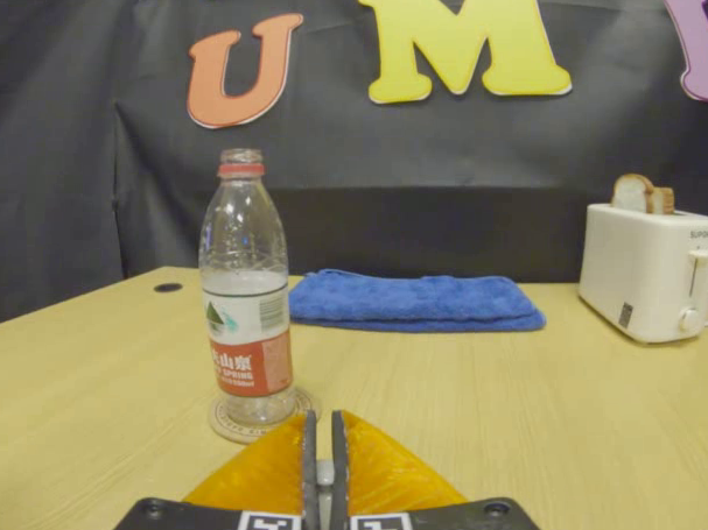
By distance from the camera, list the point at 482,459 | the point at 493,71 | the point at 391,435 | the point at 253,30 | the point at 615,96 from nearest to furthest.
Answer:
the point at 482,459, the point at 391,435, the point at 615,96, the point at 493,71, the point at 253,30

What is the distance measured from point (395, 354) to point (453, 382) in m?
0.085

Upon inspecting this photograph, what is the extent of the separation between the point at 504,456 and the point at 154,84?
1.110 meters

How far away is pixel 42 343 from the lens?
0.386 m

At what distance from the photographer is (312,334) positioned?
0.467 m

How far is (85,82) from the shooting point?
2.405 feet

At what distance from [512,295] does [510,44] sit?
476 mm

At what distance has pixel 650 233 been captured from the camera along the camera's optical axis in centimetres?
31.6

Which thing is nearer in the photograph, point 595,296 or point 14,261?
point 595,296

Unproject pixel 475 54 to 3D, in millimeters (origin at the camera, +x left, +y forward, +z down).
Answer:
(-220, 533, -411)

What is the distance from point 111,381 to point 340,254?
1.562 ft

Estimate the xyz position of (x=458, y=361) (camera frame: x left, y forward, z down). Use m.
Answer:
(-0.112, 0.376, 0.117)

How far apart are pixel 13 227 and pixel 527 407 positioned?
105.4 cm

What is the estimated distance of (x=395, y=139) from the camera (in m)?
0.617

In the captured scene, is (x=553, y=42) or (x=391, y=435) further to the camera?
(x=553, y=42)

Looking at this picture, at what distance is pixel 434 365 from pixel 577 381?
15.1 centimetres

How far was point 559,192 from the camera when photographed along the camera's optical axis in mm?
529

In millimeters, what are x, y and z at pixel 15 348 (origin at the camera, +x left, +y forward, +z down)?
(466, 350, 143)

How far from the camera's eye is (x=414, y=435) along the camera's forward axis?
256 millimetres

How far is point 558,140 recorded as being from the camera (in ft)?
1.668

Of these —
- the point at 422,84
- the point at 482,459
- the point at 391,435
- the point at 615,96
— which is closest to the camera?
the point at 482,459

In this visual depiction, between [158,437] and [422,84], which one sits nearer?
[158,437]

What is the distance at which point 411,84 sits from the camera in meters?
0.591
